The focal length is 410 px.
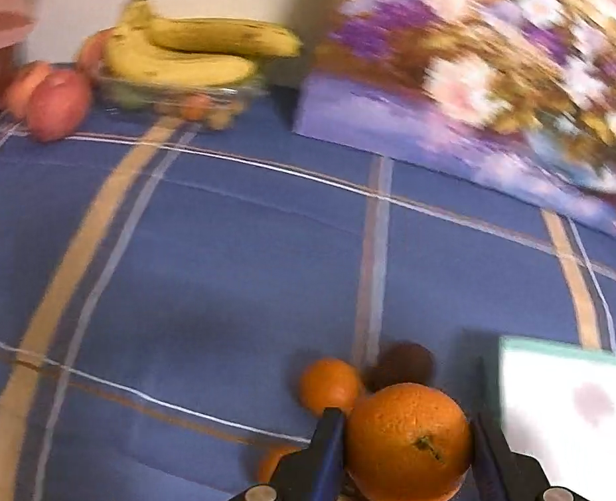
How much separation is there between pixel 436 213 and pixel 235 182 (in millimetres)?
183

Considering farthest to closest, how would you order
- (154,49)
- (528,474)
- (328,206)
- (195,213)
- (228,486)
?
(154,49), (328,206), (195,213), (228,486), (528,474)

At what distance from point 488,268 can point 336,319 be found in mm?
150

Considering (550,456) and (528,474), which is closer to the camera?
(528,474)

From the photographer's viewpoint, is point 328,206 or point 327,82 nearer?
point 328,206

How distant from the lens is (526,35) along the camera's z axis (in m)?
0.309

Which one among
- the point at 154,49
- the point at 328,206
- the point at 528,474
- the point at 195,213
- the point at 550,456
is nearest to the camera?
the point at 528,474

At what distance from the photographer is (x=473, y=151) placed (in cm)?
38.9

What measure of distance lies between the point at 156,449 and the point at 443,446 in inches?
6.98

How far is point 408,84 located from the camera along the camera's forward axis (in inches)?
14.24

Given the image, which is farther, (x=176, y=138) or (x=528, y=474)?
(x=176, y=138)

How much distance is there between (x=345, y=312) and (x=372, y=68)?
233 mm

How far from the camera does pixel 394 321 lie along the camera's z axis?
28.0cm

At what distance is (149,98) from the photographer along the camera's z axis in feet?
1.246

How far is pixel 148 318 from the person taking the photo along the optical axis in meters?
0.255

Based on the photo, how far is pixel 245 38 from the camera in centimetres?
35.6

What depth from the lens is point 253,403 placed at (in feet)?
0.756

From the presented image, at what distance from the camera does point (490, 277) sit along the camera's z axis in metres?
0.322

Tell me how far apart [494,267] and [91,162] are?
38.4 centimetres

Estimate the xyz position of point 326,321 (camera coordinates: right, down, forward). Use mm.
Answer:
(12, 48, 273)

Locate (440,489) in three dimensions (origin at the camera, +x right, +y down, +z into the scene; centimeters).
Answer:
(3.3, 6.3, 9.1)

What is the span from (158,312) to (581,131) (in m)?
0.428

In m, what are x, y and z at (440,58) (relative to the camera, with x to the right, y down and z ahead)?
(0.113, -0.185, 0.341)
